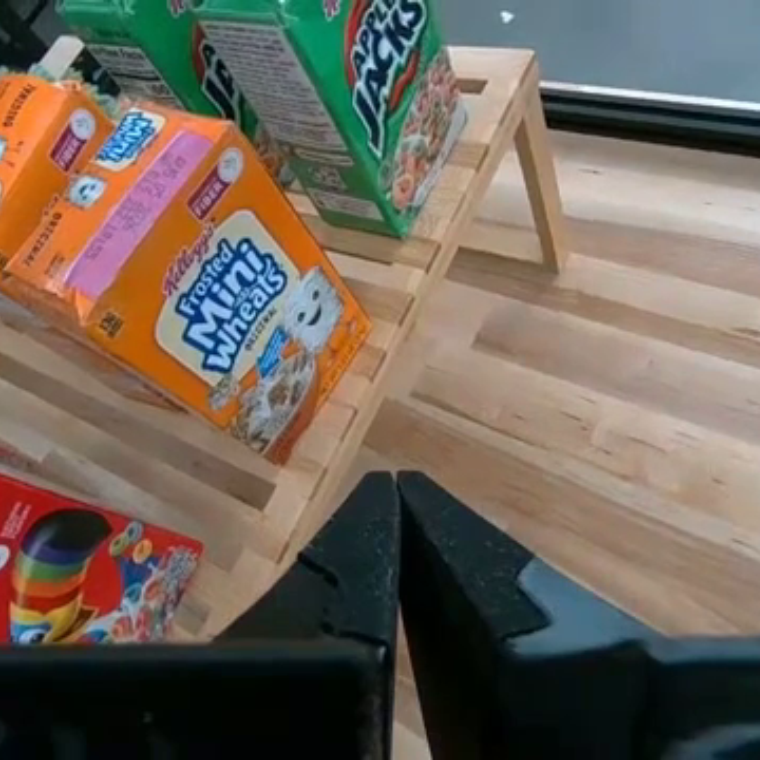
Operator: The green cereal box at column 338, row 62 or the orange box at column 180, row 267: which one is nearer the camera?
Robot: orange box
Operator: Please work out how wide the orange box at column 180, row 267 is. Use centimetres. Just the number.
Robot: 7.0
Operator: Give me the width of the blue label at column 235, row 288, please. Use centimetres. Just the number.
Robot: 3.7
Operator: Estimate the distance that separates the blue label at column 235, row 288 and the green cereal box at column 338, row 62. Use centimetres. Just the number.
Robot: 8.5
